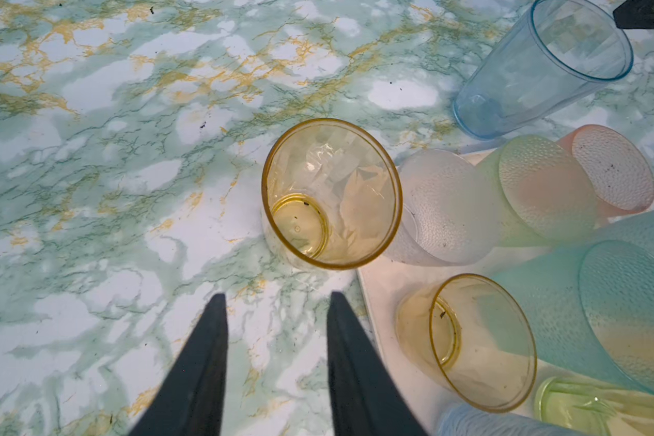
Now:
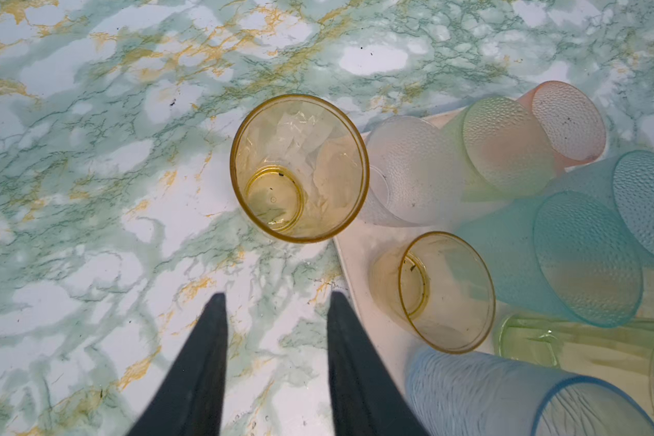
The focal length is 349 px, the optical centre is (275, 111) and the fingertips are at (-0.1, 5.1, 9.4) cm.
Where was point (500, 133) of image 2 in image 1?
[538, 174]
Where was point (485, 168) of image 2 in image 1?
[523, 210]
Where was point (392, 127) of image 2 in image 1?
[423, 162]
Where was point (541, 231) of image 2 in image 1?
[587, 283]
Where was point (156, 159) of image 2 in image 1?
[183, 180]
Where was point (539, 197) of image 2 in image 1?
[584, 245]
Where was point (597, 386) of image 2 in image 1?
out of view
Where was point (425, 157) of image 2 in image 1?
[458, 194]
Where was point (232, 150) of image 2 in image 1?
[263, 171]
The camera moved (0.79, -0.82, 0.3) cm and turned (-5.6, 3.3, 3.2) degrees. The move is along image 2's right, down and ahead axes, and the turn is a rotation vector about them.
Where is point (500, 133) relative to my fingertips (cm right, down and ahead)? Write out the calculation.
Match in image 1: (538, 174)
Lens distortion: small
Corrected for the turn = (538, 174) rotated by (5.6, -3.3, -3.2) degrees = (507, 124)
Disparity in y = 124 - 133 = -9 px, too small to triangulate
Depth ≈ 27.4 cm
Right of the camera = (x - centre x) · depth / focal length = (500 - 275) · 27.4 / 349 = 17.7 cm
Down from the camera = (y - centre y) · depth / focal length = (133 - 111) · 27.4 / 349 = 1.7 cm
From the fingertips = (right, down, depth) - fingertips = (17.7, 1.7, 27.4) - (-0.1, 5.1, 9.4) = (17.8, -3.4, 18.0) cm
Would closing now pinch that exact spot? no
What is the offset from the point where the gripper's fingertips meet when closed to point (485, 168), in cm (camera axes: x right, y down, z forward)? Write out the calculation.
Match in image 1: (523, 210)
Lens distortion: small, but non-square pixels can throw off triangulation
Depth ≈ 26.0 cm
Right of the camera ≈ 15.7 cm
Down from the camera ≈ 4.0 cm
From the fingertips = (right, down, depth) - fingertips = (15.7, 4.0, 26.0) - (-0.1, 5.1, 9.4) = (15.8, -1.1, 16.6) cm
Would closing now pinch that exact spot? no
